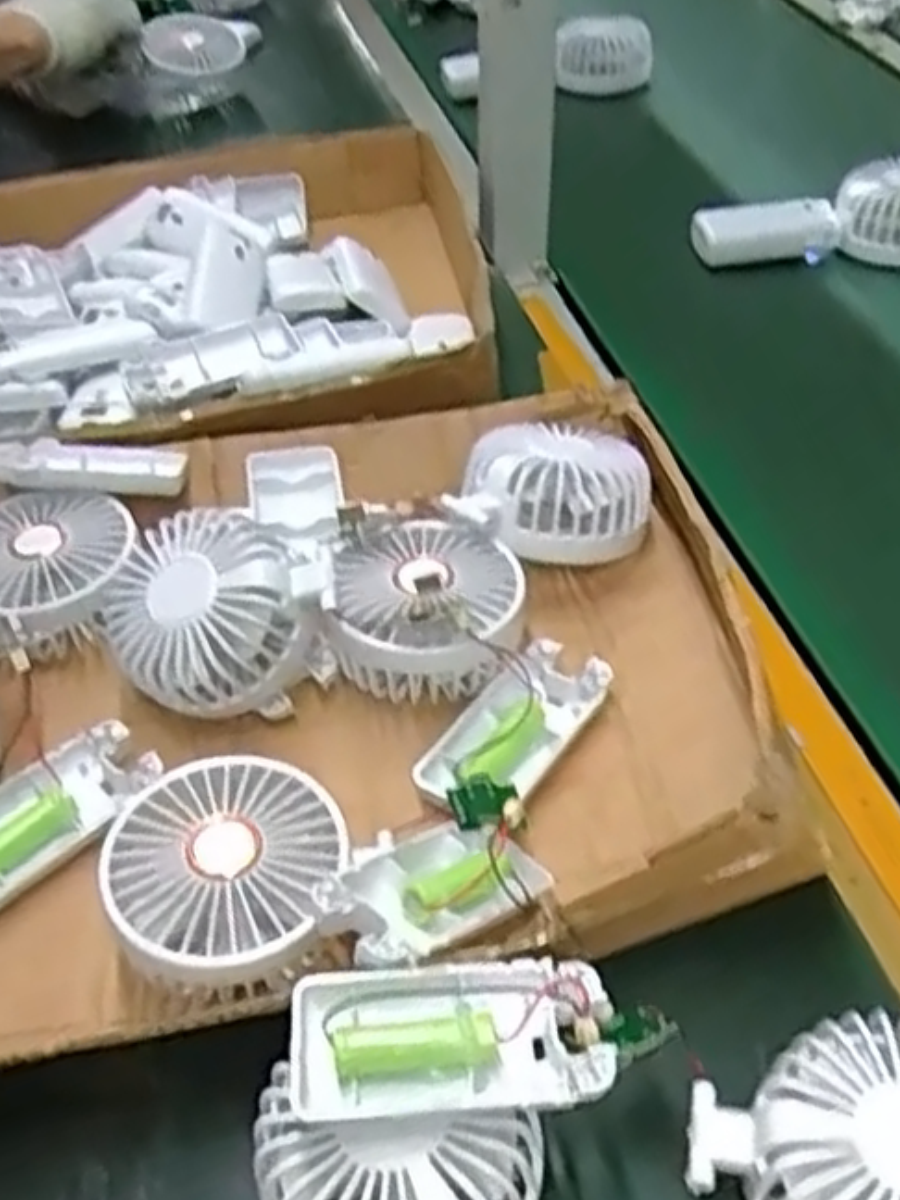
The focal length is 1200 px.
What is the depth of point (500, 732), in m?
0.485
